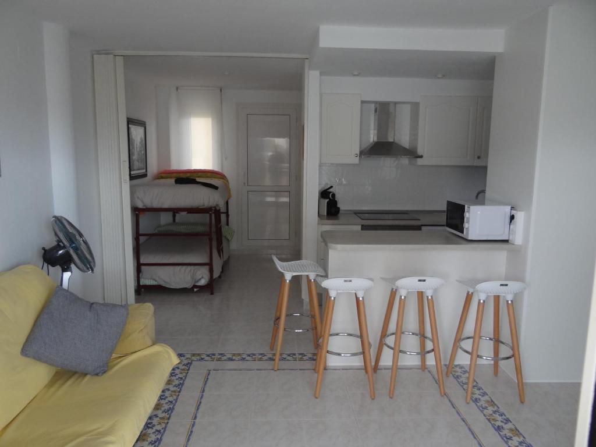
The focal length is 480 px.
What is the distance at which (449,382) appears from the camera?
10.3 feet

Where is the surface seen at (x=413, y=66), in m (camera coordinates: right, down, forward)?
(0.98, -1.34, 4.11)

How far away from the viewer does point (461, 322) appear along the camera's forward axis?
3027 mm

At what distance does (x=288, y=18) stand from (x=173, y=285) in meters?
2.96

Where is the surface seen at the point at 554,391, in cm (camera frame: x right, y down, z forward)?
(161, 106, 302)

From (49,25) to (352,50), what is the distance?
2.12 m

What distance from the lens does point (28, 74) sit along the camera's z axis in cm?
304

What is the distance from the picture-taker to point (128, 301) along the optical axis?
14.6ft

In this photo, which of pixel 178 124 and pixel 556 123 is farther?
pixel 178 124

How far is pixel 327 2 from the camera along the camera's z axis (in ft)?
9.19

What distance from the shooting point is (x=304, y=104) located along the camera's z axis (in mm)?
4559

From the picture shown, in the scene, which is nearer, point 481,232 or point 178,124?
point 481,232

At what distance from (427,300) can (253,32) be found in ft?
7.40

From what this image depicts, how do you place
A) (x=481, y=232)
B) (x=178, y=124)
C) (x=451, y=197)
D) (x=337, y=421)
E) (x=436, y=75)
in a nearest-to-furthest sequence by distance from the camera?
(x=337, y=421), (x=481, y=232), (x=436, y=75), (x=451, y=197), (x=178, y=124)

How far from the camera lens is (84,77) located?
401 cm

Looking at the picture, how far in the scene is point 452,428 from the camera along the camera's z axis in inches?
103

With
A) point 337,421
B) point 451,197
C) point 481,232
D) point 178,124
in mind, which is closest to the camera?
point 337,421

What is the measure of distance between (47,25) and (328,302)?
2686mm

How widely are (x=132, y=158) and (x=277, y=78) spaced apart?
76.3 inches

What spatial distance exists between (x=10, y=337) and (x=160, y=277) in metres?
2.85

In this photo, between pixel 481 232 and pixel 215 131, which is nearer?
pixel 481 232

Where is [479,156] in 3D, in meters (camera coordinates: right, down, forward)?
(1.87, -0.69, 4.97)

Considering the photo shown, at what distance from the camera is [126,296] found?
14.7 feet
